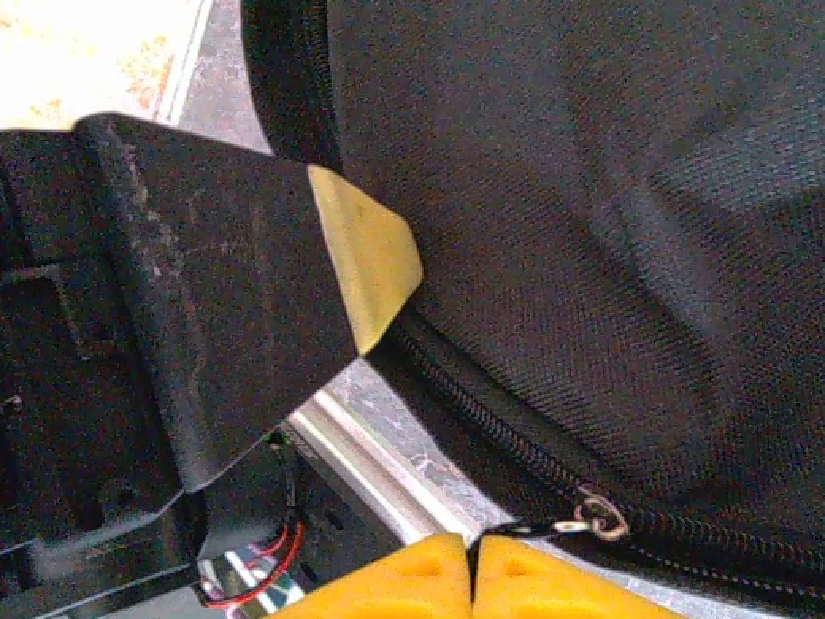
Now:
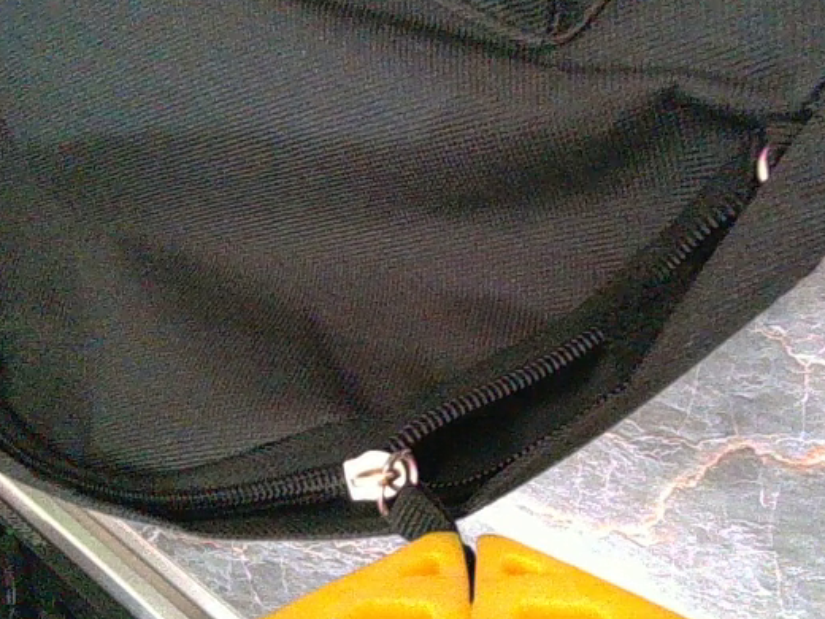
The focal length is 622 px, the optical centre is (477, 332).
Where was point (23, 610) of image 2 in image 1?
[298, 512]
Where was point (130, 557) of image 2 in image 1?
[396, 481]
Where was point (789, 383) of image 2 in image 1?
out of view
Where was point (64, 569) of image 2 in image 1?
[334, 482]
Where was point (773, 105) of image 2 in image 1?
out of view
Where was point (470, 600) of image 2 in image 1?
on the gripper
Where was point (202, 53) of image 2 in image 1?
out of view
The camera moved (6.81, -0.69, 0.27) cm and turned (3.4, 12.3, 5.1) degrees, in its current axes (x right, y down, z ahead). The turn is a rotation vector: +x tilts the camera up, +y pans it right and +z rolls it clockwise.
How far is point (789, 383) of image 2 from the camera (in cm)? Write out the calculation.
In image 1: out of view, so can't triangulate
Estimated depth ≈ 19.0 cm
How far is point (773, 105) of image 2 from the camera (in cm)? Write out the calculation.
In image 1: out of view, so can't triangulate
Estimated depth ≈ 13.5 cm
